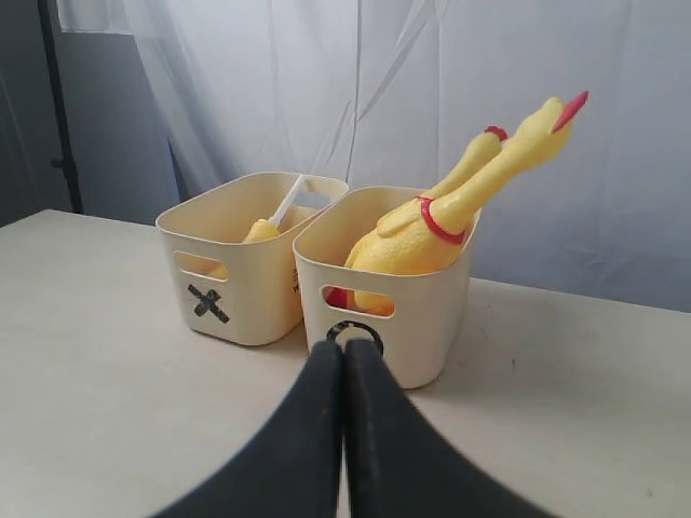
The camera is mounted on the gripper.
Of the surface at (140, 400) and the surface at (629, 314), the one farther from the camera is the surface at (629, 314).
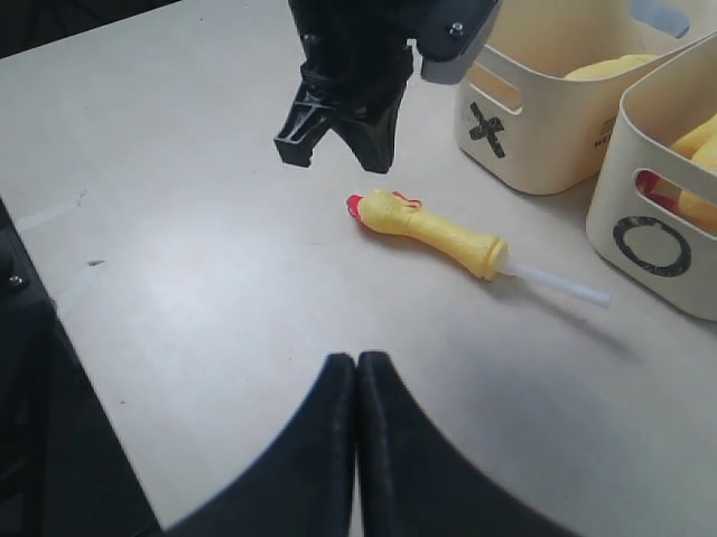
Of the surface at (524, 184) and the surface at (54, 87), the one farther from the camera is the surface at (54, 87).
